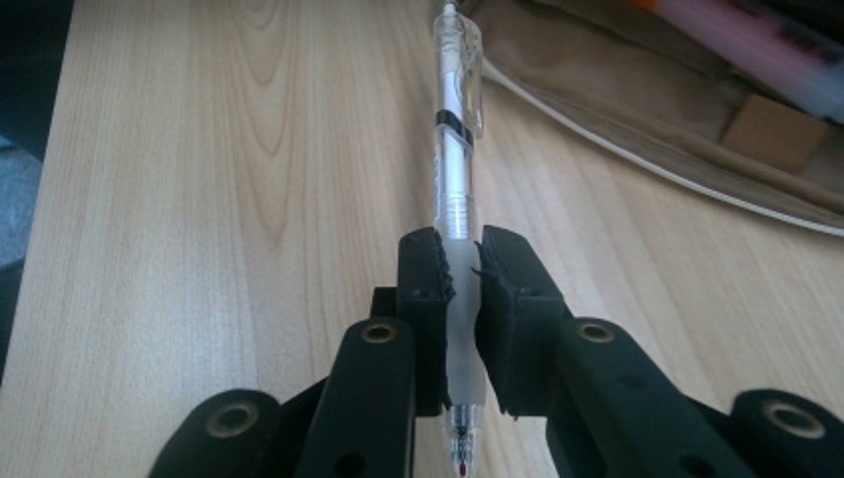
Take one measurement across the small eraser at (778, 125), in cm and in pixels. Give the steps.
Physical size ~ 2.2 cm
Opposite edges: (764, 161), (786, 105)
Apparent size = sqrt((786 - 764)**2 + (161 - 105)**2) = 60 px
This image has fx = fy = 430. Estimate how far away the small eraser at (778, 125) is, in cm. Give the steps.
Depth = focal length * physical size / apparent size = 430 * 2.2 / 60 = 15.8 cm
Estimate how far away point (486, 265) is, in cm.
8.7
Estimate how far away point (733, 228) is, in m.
0.153
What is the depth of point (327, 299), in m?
0.152
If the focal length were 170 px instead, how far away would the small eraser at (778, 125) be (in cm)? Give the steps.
Depth = focal length * physical size / apparent size = 170 * 2.2 / 60 = 6.2 cm
